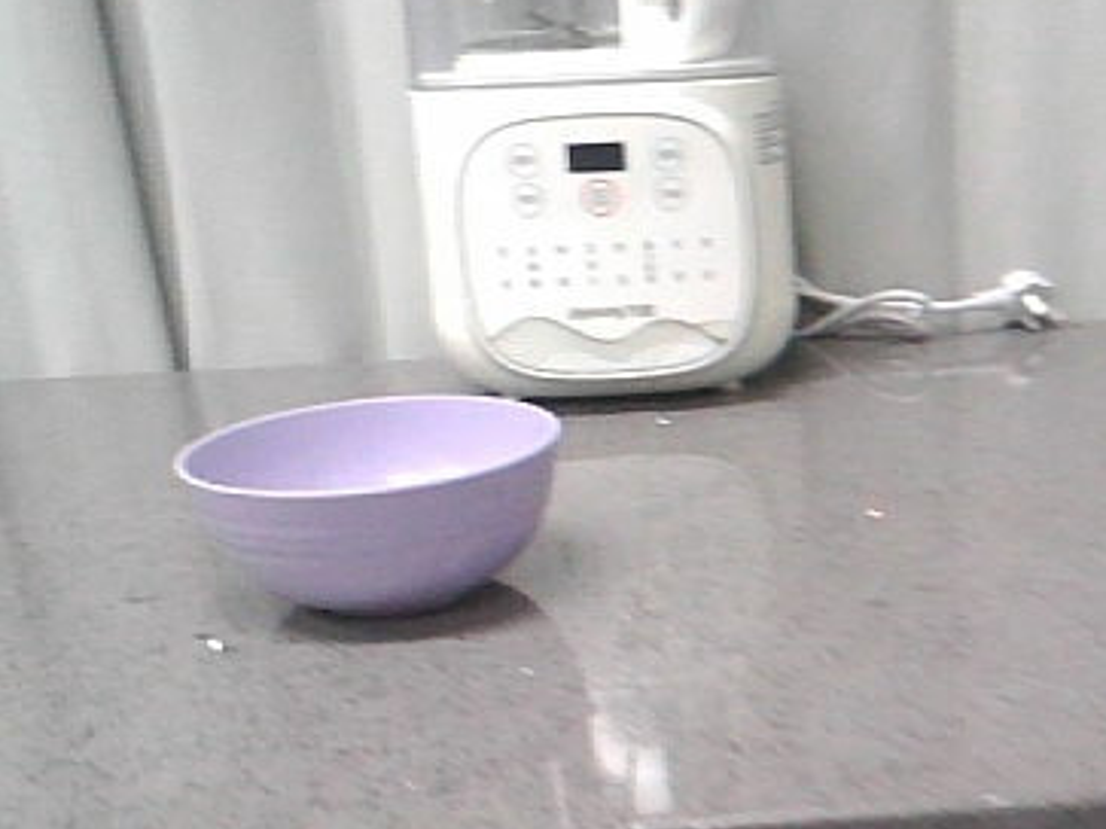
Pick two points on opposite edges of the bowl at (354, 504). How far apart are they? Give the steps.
Actual span ≈ 11.5 cm
Opposite edges: (196, 504), (543, 504)
Span in the image = 543 - 196 = 347 px
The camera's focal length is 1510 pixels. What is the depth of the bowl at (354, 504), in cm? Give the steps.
Distance from the camera = focal length * actual span / span in the image = 1510 * 11.5 / 347 = 50.0 cm
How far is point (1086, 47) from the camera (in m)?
0.95
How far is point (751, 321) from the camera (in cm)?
80.2
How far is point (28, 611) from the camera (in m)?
0.57
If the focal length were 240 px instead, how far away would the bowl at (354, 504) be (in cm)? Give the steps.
Distance from the camera = focal length * actual span / span in the image = 240 * 11.5 / 347 = 8.0 cm
